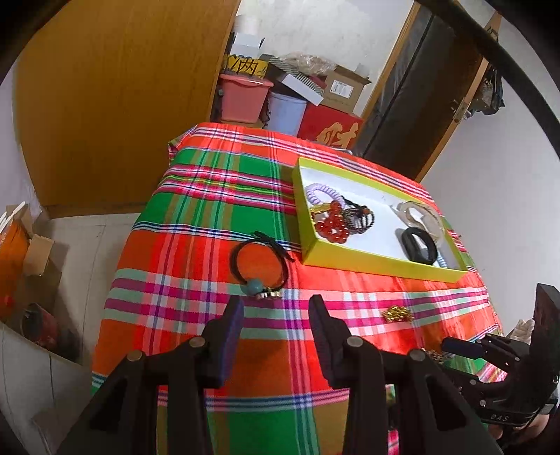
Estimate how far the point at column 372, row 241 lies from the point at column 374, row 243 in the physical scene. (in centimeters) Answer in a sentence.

Between the point at column 374, row 243 and the point at column 372, row 241, the distance is 0.3 centimeters.

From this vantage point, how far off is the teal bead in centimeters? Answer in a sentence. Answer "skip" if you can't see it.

The camera is separated from the teal bead by 15.4 centimeters.

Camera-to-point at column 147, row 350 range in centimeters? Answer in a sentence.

The range from the camera to the point at column 147, row 350 is 10.9 centimeters.

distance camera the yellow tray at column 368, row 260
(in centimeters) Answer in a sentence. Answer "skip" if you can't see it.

In this image, the depth of the yellow tray at column 368, row 260 is roughly 19.2 centimeters.

